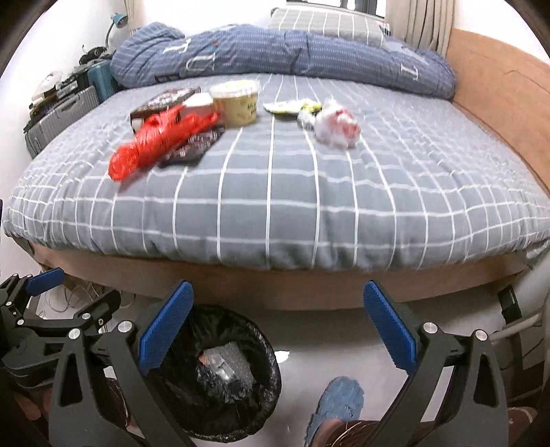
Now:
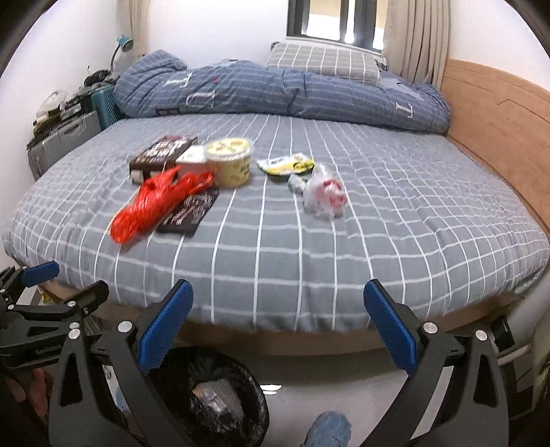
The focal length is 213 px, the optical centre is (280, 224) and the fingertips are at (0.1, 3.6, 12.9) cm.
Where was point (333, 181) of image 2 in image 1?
[346, 111]
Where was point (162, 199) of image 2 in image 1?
[165, 133]
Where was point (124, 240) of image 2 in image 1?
[123, 176]
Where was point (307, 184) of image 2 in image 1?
[317, 116]
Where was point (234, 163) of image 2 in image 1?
[241, 100]
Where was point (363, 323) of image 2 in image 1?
[386, 258]
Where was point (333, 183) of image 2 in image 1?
[345, 112]
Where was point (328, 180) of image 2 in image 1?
[340, 110]
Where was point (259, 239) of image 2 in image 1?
[270, 162]
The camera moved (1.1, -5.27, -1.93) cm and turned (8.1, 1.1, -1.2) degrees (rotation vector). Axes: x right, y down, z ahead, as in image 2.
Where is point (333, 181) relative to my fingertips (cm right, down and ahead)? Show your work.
In image 1: (346, 111)
Lens distortion: too large to triangulate
Estimated depth ≈ 28.3 cm
Right of the camera ≈ 7.4 cm
Down from the camera ≈ -5.9 cm
From the fingertips = (right, down, depth) - fingertips = (7.4, -5.9, 28.3) - (0.1, 3.6, 12.9) = (7.3, -9.5, 15.4) cm
If I closed now, would that point be between the fingertips? no
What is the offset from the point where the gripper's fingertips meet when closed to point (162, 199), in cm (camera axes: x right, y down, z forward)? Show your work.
In image 1: (165, 133)
Lens distortion: too large to triangulate
Estimated depth ≈ 25.4 cm
Right of the camera ≈ -15.8 cm
Down from the camera ≈ -3.4 cm
From the fingertips = (right, down, depth) - fingertips = (-15.8, -3.4, 25.4) - (0.1, 3.6, 12.9) = (-15.9, -7.0, 12.5) cm
If I closed now, would that point be between the fingertips? no
